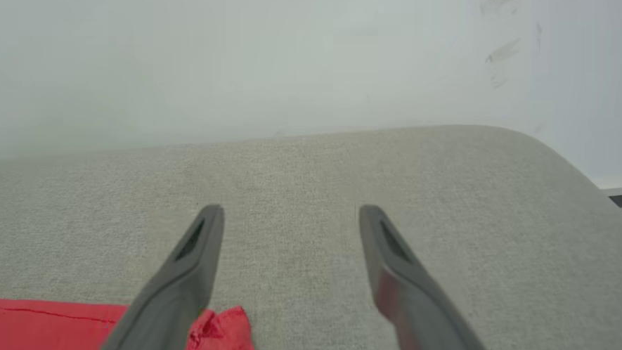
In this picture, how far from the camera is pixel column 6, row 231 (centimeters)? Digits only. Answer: 27.9
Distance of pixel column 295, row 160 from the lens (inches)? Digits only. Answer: 14.4
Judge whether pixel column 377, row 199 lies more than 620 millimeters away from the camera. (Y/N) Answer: N.
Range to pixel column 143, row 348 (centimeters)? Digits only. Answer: 5.8
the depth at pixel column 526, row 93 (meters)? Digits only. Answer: 0.588
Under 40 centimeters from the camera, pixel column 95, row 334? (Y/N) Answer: Y.
